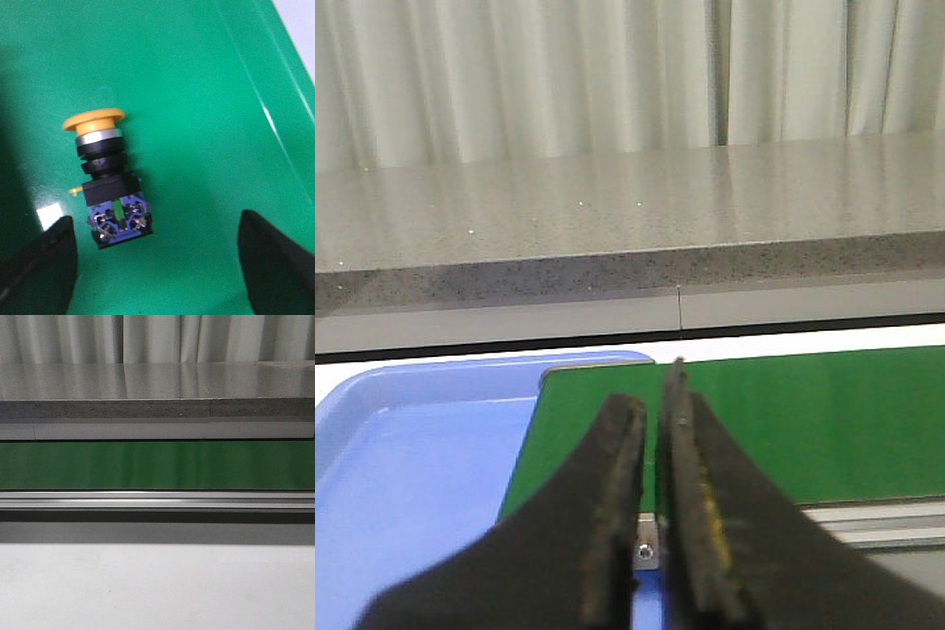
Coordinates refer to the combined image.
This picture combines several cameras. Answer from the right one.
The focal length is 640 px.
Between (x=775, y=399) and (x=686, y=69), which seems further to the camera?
(x=686, y=69)

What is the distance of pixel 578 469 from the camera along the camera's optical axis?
0.295ft

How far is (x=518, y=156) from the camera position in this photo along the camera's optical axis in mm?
1143

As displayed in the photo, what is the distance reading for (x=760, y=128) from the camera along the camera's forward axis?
3.642 ft

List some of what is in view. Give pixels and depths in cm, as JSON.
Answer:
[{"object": "blue tray", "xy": [381, 460], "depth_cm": 48.4}, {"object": "green conveyor belt", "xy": [865, 420], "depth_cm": 35.7}]

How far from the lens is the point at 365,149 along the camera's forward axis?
3.703ft

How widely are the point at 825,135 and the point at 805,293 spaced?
599 mm

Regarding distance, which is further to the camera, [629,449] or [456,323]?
[456,323]

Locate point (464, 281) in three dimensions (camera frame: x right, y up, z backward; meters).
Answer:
(-0.156, 0.032, -0.613)

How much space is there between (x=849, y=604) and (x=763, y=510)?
1.7cm

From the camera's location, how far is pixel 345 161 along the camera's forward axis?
1151 millimetres

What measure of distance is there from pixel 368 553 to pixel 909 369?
347 mm

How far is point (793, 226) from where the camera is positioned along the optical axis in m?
0.63

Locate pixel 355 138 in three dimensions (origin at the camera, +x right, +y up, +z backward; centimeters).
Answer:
(-48.0, 30.9, -114.1)

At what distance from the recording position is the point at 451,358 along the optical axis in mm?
636

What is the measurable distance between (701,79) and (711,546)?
3.566ft

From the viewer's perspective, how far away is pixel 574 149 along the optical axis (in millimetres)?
1139

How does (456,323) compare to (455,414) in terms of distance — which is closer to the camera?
(455,414)
